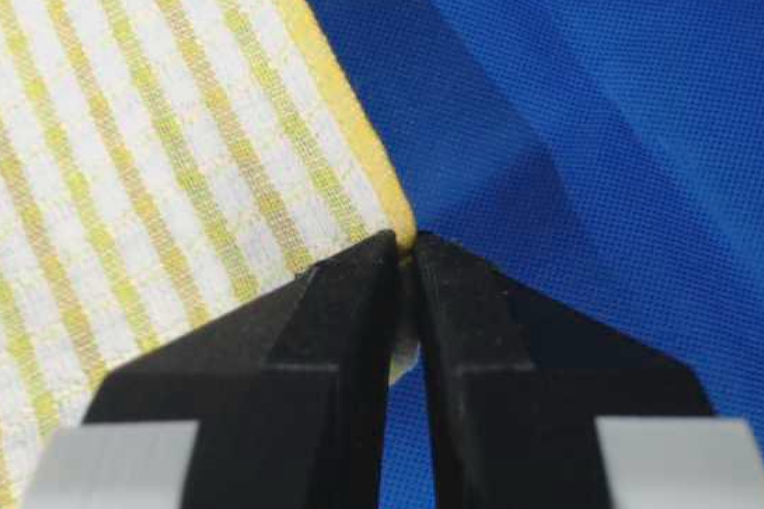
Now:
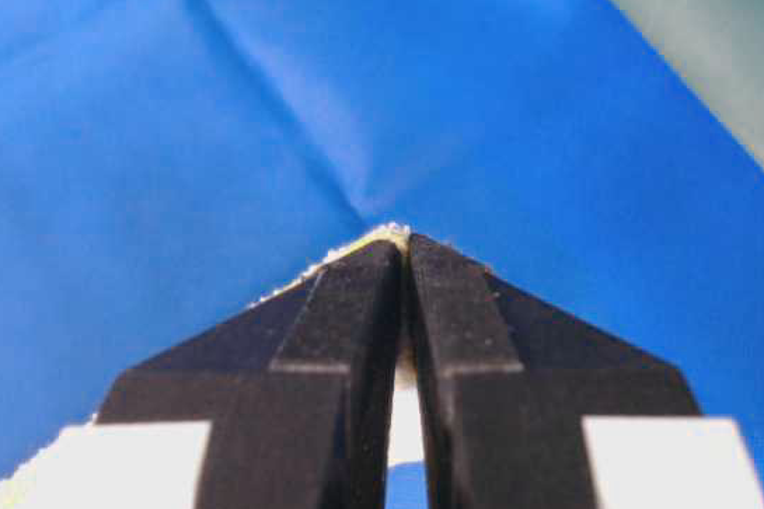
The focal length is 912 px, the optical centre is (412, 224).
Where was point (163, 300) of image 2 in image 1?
out of view
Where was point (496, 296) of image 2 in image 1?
on the gripper
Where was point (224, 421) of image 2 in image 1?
on the gripper
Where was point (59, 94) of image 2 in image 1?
out of view
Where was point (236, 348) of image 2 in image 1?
on the gripper
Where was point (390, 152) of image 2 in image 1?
out of view
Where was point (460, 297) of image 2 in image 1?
on the gripper
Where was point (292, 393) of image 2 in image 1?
on the gripper
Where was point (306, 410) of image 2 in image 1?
on the gripper
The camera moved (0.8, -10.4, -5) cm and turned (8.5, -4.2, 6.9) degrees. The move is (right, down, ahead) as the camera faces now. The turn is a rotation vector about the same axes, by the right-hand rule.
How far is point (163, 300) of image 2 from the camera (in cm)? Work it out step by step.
In image 1: out of view, so can't triangulate
Estimated depth ≈ 31.7 cm
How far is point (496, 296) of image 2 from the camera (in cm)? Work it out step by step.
In image 1: it moves with the camera, so can't triangulate
Estimated depth ≈ 11.2 cm
